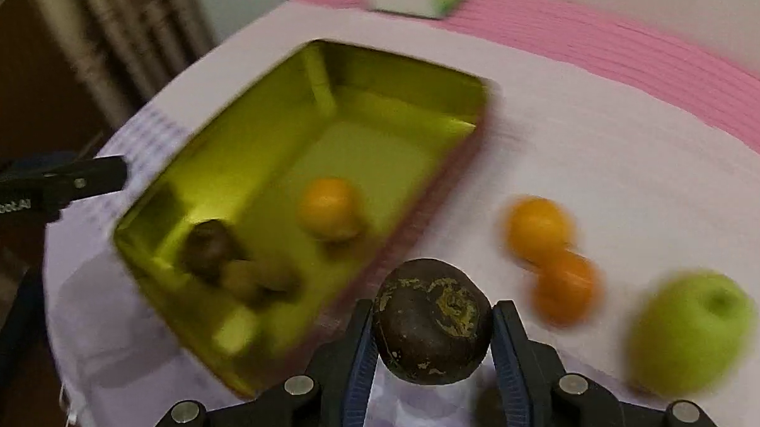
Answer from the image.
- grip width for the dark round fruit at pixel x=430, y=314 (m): 0.034
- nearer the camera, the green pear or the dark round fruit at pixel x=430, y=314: dark round fruit
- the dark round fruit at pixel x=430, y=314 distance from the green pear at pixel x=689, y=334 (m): 0.113
